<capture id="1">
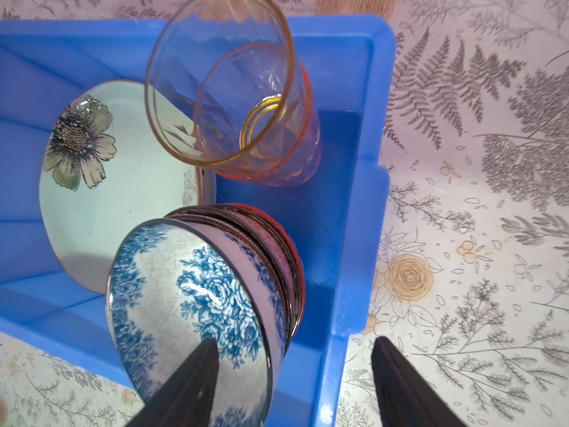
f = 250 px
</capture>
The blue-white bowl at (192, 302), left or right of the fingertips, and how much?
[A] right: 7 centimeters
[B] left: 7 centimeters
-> B
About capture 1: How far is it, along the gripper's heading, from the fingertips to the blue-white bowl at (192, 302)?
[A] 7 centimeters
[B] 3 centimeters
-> A
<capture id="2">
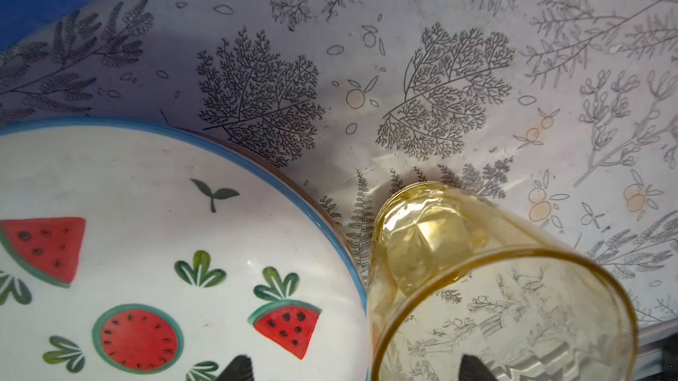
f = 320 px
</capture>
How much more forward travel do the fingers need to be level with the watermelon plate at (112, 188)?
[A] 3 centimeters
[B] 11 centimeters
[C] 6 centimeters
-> C
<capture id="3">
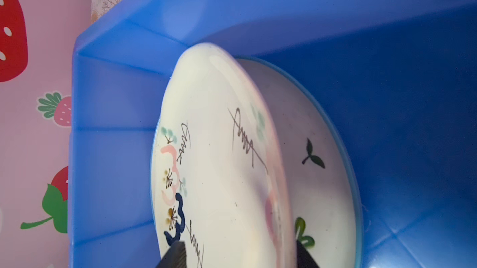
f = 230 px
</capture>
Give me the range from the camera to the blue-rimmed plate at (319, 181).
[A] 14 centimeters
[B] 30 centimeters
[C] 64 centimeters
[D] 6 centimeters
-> A
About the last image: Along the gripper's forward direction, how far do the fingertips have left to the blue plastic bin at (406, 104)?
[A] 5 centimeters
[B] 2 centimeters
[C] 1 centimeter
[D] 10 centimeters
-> A
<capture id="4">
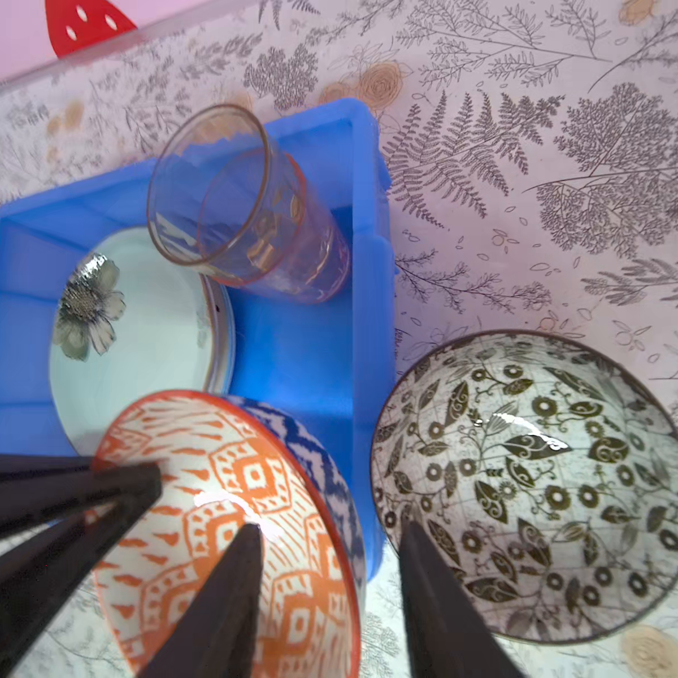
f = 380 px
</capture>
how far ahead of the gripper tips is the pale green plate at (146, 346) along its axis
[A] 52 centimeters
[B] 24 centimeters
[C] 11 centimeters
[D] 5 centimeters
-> B
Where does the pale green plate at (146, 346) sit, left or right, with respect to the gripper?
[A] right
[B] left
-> B
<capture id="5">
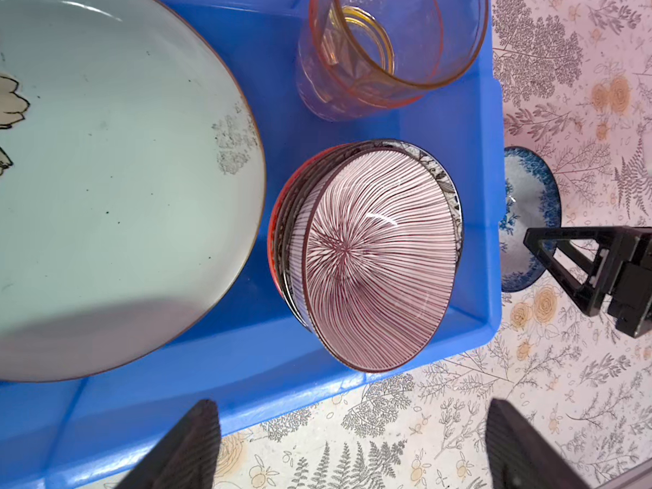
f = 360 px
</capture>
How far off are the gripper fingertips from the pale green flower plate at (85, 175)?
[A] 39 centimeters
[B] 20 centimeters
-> B
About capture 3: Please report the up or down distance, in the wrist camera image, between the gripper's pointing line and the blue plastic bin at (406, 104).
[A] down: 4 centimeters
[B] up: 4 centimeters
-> B
